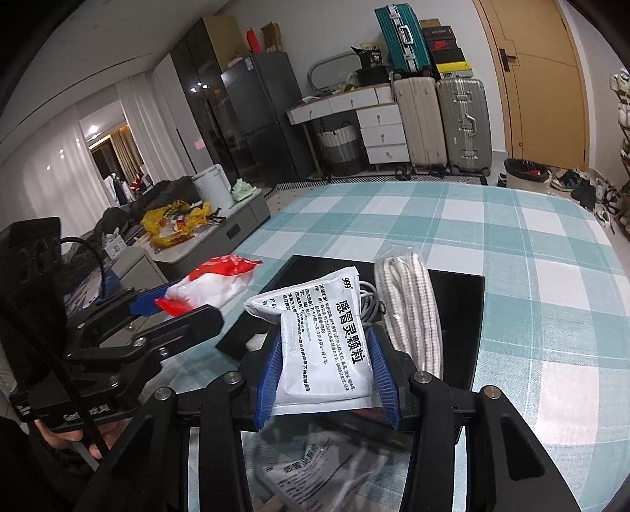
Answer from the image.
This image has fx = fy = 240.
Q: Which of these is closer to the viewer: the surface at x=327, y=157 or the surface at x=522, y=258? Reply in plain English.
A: Of the surface at x=327, y=157 and the surface at x=522, y=258, the camera is closer to the surface at x=522, y=258.
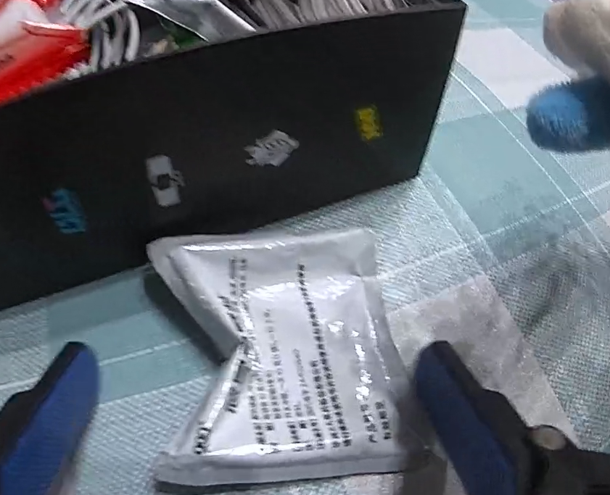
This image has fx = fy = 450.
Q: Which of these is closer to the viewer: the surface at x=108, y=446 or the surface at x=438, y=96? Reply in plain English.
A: Of the surface at x=108, y=446 and the surface at x=438, y=96, the camera is closer to the surface at x=108, y=446.
